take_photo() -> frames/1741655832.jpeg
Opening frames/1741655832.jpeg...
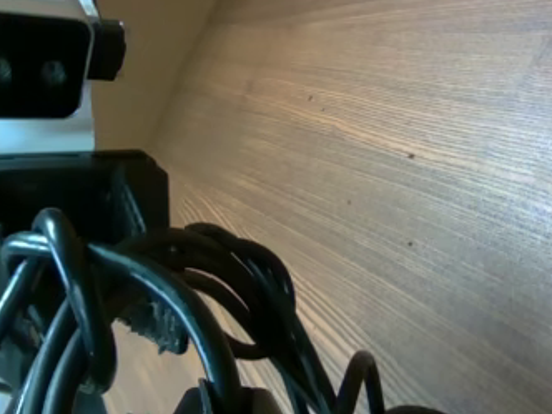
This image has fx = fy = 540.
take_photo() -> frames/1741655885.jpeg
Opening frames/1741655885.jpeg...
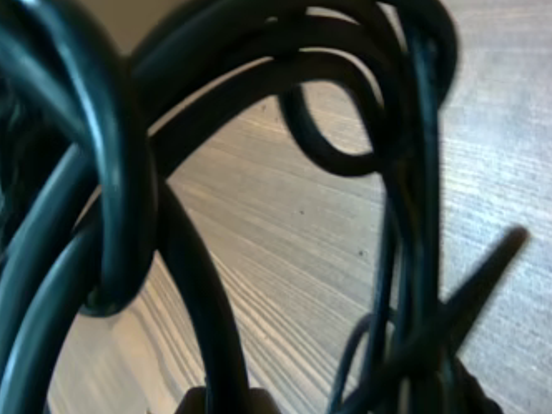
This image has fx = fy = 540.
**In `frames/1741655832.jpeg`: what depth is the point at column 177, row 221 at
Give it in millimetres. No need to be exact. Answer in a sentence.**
It's 681 millimeters away.

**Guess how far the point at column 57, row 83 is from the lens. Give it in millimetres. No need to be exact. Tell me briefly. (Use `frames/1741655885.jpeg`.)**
64 millimeters.

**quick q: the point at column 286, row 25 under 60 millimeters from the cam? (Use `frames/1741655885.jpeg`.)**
no

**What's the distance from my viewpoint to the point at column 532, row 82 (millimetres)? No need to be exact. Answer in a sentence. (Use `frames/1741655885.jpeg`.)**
The camera is 327 millimeters from the point at column 532, row 82.

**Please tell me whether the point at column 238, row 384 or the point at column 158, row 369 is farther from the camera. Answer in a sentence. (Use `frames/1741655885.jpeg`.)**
The point at column 158, row 369 is further.

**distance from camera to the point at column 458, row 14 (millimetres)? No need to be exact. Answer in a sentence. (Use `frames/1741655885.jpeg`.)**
It's roughly 393 millimeters from the lens.

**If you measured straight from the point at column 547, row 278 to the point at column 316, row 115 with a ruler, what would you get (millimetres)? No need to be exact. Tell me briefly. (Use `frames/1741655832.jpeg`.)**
approx 279 millimeters

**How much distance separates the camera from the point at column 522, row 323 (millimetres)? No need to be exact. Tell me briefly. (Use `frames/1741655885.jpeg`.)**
277 millimeters, roughly.

